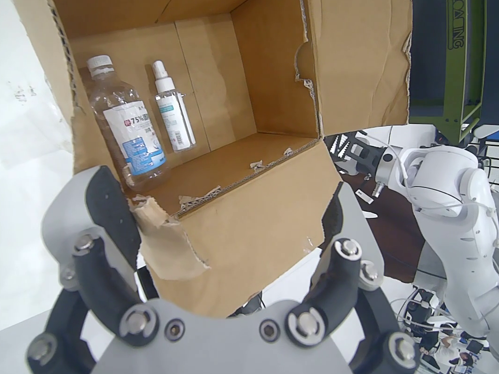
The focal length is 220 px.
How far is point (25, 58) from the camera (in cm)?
26.5
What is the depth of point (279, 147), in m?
0.344
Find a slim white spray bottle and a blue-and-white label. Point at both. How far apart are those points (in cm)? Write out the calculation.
Slim white spray bottle: at (172, 110), depth ~ 33.3 cm
Blue-and-white label: at (132, 135), depth ~ 28.3 cm
Gap across the image ~ 6.0 cm
Depth gap = 33.3 - 28.3 = 5.0 cm
Distance = sqrt(gap across the image**2 + depth gap**2) = sqrt(6.0**2 + 5.0**2) = 7.8 cm
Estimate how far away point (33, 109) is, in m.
0.281
